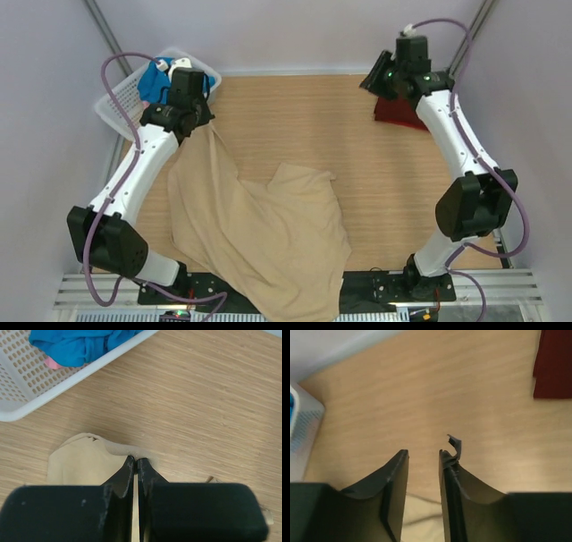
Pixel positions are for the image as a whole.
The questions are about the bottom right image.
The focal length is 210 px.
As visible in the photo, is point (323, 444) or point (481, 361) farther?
point (323, 444)

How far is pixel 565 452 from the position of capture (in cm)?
32.2

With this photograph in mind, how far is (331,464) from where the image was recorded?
1.945 feet

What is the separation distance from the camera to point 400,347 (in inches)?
18.11

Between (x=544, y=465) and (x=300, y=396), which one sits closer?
(x=544, y=465)

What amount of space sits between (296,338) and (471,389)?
441mm

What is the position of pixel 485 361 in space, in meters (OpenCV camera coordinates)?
(0.100, -0.137, 0.373)

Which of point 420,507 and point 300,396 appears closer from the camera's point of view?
point 420,507

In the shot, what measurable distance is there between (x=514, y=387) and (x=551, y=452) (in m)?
0.122

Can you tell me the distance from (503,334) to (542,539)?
395mm

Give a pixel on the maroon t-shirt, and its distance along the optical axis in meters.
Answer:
[565, 356], 0.291 meters

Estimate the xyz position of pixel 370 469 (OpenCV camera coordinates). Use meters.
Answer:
(-0.154, 0.086, 0.521)

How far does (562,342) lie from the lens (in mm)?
291

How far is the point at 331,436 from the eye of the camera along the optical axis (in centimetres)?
58.8

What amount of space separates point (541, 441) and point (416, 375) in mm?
276

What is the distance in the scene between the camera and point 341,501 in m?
0.042

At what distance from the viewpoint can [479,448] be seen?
385mm

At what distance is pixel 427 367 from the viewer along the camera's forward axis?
1.410ft
